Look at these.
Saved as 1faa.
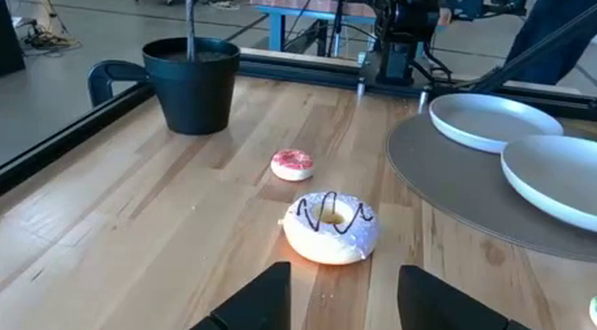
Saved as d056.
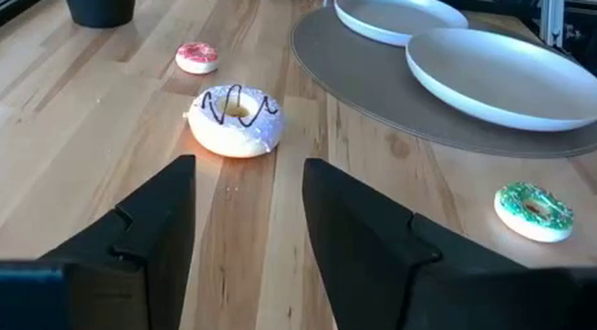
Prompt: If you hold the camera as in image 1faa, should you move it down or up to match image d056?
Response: down

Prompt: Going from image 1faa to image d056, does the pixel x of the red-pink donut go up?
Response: no

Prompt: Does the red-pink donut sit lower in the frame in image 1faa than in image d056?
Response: yes

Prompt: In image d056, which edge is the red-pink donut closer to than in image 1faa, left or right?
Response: left

